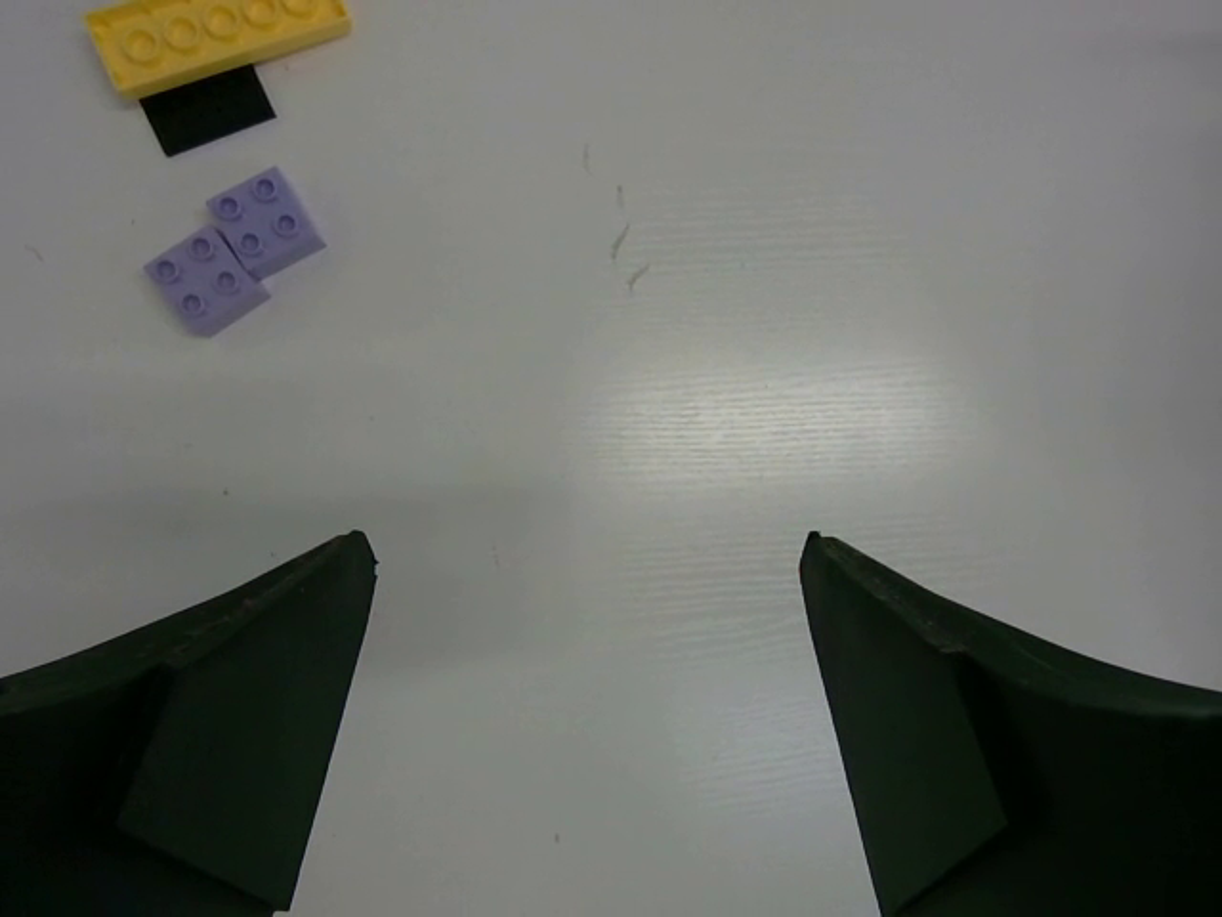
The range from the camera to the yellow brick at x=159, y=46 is 29.2 centimetres.
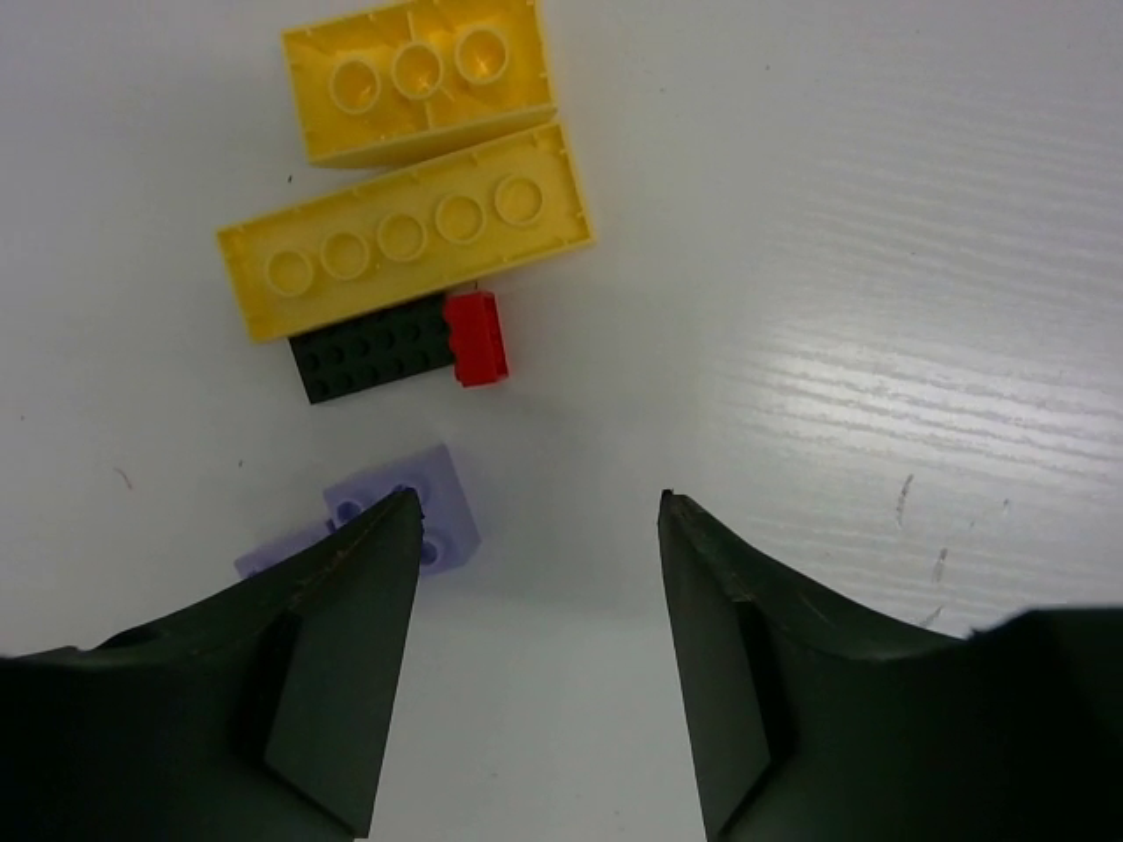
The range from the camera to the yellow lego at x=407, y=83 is 16.5 centimetres.
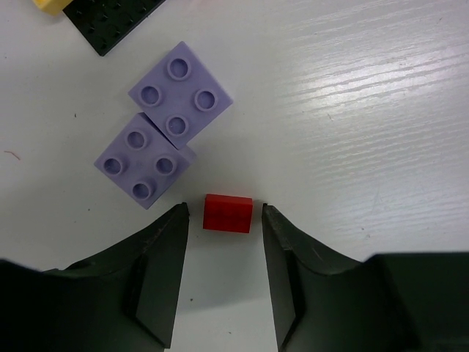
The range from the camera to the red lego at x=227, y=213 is 14.4 centimetres.
